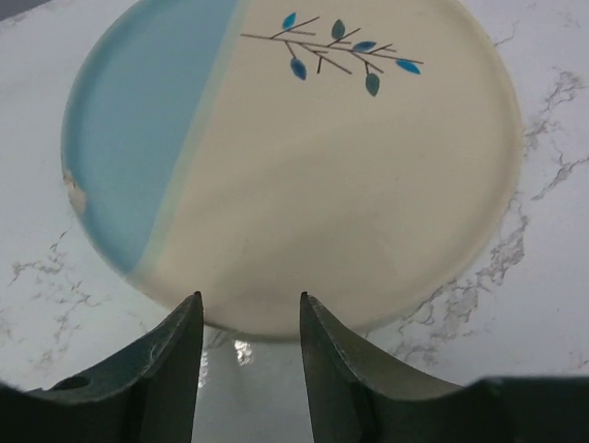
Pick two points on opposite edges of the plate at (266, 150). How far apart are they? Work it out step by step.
Real size ≈ 20.9 cm
Edge pixels: (64, 168), (518, 168)
Size in pixels = 518 - 64 = 454 px
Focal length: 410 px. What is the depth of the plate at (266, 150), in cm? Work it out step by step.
Distance = focal length · real size / size in pixels = 410 · 20.9 / 454 = 18.9 cm
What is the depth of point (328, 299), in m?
0.166
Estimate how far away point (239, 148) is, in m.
0.191
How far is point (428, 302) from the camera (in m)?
0.166
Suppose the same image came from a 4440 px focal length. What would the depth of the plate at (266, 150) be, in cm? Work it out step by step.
Distance = focal length · real size / size in pixels = 4440 · 20.9 / 454 = 204.4 cm
